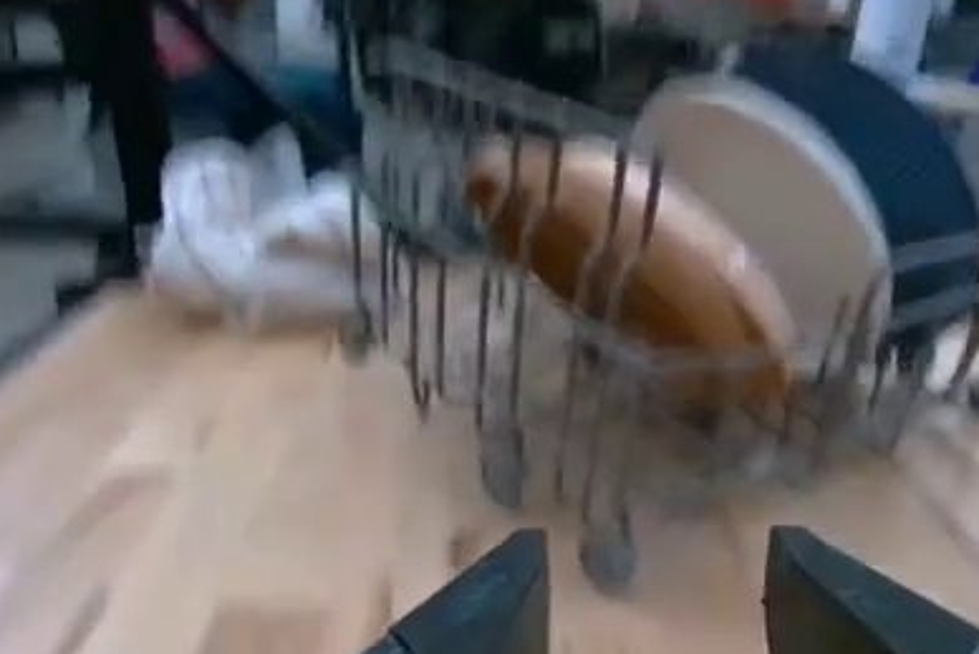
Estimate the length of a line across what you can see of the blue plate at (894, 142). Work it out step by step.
Physical size ≈ 18.3 cm
Edges: (809, 49), (965, 312)
Size in pixels = √((965 - 809)² + (312 - 49)²) = 306 px
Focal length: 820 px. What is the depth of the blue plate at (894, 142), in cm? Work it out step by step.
Distance from the camera = focal length · physical size / size in pixels = 820 · 18.3 / 306 = 49.0 cm
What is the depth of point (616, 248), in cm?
37.1
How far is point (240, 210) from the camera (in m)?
0.601
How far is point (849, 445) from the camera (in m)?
0.475
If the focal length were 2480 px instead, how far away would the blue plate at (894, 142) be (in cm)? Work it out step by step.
Distance from the camera = focal length · physical size / size in pixels = 2480 · 18.3 / 306 = 148.3 cm
